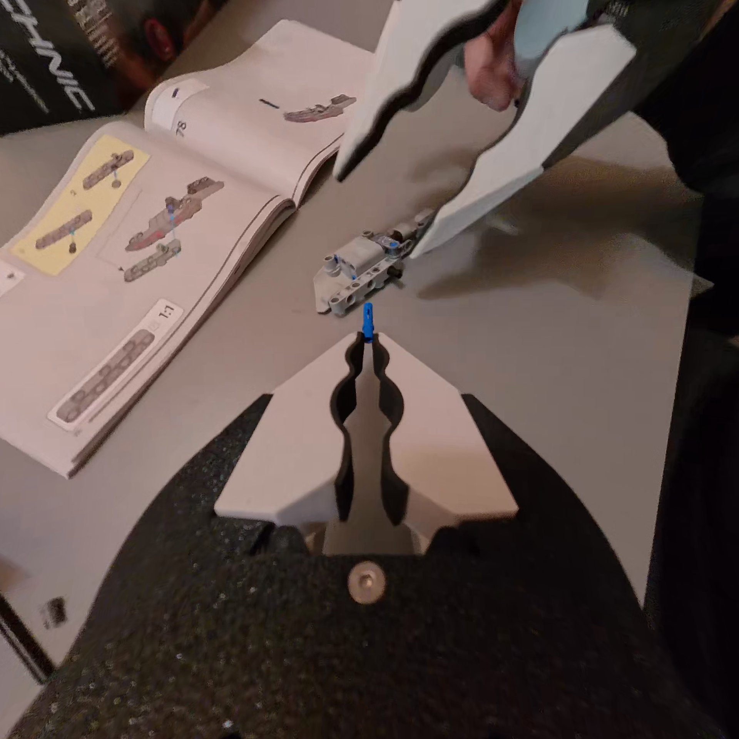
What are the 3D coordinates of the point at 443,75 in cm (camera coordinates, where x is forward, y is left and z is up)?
(15.7, -3.8, 14.9)

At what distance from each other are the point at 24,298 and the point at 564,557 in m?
0.265

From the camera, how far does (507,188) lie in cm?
13.3

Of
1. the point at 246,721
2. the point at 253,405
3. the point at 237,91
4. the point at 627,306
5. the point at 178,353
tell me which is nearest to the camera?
the point at 246,721

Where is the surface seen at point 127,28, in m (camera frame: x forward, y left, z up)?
(0.213, 0.167, 0.234)

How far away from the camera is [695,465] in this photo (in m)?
0.174

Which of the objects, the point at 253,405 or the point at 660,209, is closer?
the point at 253,405

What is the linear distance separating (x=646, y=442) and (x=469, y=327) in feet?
0.381

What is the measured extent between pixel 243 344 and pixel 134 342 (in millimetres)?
56

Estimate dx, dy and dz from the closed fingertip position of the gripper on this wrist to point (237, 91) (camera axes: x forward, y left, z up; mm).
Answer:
(83, 100, 197)

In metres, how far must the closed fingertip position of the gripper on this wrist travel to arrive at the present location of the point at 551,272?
0.146

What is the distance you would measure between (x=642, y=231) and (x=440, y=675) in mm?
305

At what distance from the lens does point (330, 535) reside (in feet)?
0.478

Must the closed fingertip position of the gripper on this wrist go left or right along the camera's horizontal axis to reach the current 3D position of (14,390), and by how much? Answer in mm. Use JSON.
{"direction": "left", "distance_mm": 177}

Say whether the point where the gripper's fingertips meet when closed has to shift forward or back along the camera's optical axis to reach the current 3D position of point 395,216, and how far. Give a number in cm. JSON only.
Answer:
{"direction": "forward", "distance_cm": 6.4}

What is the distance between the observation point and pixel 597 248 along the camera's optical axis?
22.1 centimetres

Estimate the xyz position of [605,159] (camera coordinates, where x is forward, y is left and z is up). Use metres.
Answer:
(0.255, -0.194, 0.173)

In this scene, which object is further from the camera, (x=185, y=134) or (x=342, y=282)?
(x=185, y=134)

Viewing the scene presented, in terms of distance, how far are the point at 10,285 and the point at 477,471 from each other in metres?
0.257

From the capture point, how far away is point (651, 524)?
158 millimetres

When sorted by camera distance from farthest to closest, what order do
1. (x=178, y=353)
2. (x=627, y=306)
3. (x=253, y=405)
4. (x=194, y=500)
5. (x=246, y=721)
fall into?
1. (x=627, y=306)
2. (x=178, y=353)
3. (x=253, y=405)
4. (x=194, y=500)
5. (x=246, y=721)

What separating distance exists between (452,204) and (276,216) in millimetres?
115

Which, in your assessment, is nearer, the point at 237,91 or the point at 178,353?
the point at 178,353

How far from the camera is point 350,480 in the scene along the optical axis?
14.4 centimetres

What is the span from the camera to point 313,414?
3.50 inches

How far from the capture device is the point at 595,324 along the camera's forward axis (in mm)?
199

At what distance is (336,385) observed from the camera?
0.329ft
